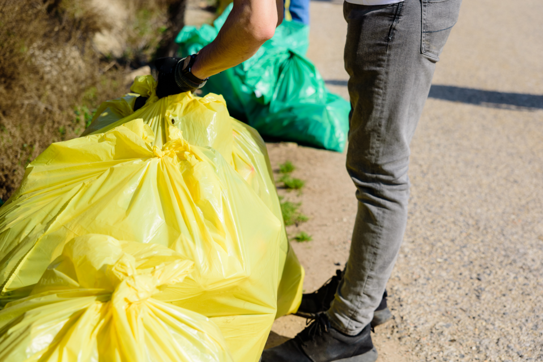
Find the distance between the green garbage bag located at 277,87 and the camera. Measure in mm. The depth is 2648 millimeters.
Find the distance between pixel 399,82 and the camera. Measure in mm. The depth is 1382 millimeters.
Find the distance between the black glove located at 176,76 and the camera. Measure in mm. The depth is 1491 millimeters.
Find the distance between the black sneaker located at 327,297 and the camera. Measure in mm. The depth is 1753 millimeters.
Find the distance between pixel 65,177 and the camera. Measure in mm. The depth is 1405 millimeters.
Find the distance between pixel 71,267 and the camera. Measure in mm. The depth is 1200 millimeters.
